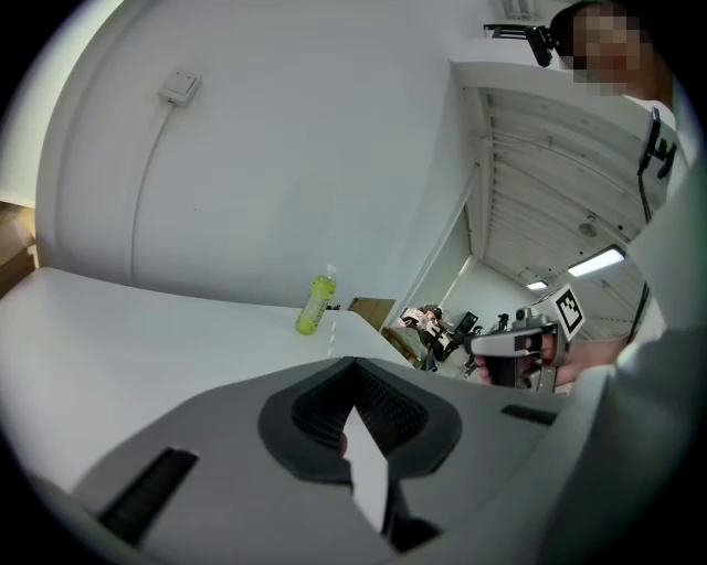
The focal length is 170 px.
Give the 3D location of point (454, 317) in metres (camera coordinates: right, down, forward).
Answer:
(2.837, 1.036, 4.228)

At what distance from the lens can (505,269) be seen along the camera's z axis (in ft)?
11.580

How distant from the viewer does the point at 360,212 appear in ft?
2.322

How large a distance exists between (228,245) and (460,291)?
5.053 meters

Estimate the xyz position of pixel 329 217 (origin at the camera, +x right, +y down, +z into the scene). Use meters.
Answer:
(-0.094, -0.244, 0.621)

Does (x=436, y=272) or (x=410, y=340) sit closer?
(x=410, y=340)

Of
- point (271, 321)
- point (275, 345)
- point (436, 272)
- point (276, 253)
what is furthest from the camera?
point (436, 272)

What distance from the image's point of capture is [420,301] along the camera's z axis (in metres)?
2.842

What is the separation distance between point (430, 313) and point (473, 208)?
103.97 inches

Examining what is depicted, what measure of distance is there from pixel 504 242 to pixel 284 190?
4.046 meters

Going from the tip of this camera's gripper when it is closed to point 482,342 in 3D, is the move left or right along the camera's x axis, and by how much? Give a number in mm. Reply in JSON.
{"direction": "right", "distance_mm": 158}

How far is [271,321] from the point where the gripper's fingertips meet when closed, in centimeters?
42.3

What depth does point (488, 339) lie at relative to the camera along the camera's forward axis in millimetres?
172

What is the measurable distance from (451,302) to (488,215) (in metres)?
2.758

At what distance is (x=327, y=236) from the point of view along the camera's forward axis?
66.2 cm

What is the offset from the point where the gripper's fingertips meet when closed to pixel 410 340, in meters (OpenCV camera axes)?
(0.458, 0.442, 1.182)

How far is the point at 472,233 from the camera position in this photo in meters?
2.896

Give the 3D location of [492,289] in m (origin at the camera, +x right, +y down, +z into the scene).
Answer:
(3.749, 0.247, 3.763)

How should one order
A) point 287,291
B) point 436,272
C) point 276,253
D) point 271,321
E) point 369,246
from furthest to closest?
point 436,272 > point 369,246 > point 287,291 > point 276,253 > point 271,321

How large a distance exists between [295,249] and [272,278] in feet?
0.459

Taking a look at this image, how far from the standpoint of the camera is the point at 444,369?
2.638 metres

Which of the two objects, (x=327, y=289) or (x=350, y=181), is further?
(x=350, y=181)

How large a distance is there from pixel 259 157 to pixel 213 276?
0.379 meters

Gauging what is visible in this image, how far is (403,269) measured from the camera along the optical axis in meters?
1.304

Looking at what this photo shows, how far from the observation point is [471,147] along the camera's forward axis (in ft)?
3.439

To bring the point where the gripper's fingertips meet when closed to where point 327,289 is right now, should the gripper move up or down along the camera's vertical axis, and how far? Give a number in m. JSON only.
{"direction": "up", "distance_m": 0.030}

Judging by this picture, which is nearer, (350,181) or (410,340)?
(350,181)
